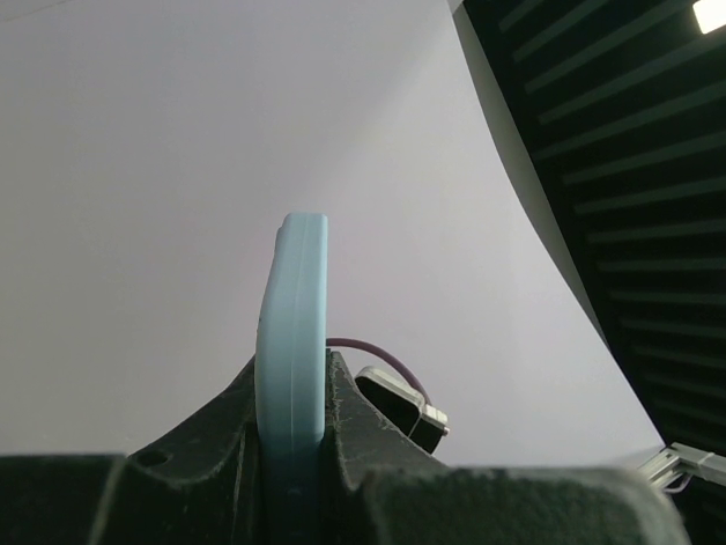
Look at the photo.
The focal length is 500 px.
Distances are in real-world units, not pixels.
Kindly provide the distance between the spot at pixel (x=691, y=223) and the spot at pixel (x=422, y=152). Roughly 177.6 cm in a straight line.
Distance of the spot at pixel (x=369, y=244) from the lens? Somewhere near 76.9 cm.
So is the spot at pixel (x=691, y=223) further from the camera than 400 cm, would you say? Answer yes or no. No
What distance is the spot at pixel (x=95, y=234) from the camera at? That's 64.7 cm.
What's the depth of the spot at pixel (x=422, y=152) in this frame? 81.3 cm.
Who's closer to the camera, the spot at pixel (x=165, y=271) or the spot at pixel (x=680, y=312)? The spot at pixel (x=165, y=271), by the look of it.
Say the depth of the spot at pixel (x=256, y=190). Somewhere near 72.1 cm.
